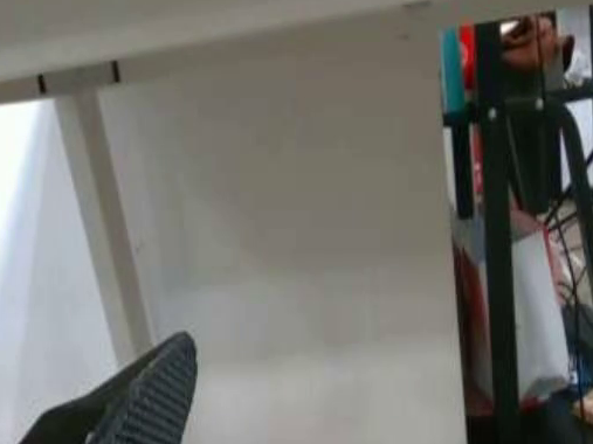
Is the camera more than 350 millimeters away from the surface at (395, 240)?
yes

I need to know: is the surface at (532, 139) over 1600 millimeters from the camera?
no

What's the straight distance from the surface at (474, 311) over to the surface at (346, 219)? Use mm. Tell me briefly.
Just about 400 millimeters.

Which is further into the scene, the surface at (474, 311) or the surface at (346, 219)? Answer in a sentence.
I think the surface at (474, 311).

